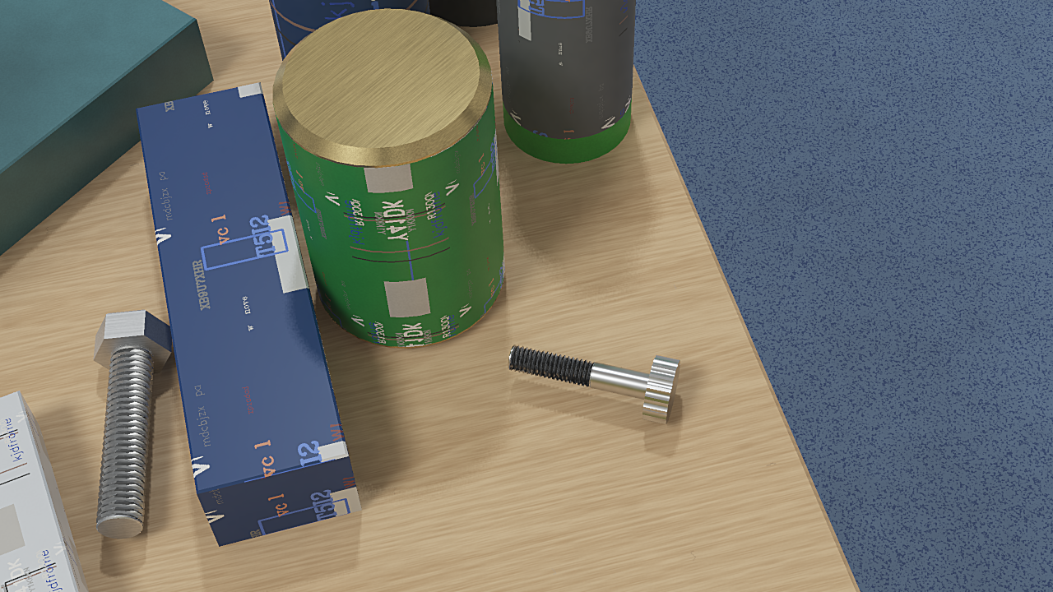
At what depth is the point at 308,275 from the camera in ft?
1.88

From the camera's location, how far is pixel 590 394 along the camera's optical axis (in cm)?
53.6

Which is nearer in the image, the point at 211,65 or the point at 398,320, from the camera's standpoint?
the point at 398,320

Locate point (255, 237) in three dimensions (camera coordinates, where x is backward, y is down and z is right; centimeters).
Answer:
(-53.6, -2.2, -10.0)

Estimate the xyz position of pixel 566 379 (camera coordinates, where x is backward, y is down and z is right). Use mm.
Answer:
(-526, 30, 14)

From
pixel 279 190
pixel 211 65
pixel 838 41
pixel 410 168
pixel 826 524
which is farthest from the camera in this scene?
pixel 838 41

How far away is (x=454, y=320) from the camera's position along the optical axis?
54.0 cm

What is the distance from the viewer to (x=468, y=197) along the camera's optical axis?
1.626 feet

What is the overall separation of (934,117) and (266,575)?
52.14 inches

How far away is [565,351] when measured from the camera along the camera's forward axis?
21.55 inches

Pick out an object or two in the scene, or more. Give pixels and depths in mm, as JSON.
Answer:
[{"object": "can", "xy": [395, 173], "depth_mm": 468}]

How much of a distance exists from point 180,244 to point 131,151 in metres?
0.10

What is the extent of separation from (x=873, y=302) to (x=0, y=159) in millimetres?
1097

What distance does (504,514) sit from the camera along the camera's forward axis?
19.94 inches

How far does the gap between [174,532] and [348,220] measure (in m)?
0.13

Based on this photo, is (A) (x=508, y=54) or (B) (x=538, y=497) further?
(A) (x=508, y=54)

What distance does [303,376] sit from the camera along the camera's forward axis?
0.50m

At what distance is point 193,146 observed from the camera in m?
0.56
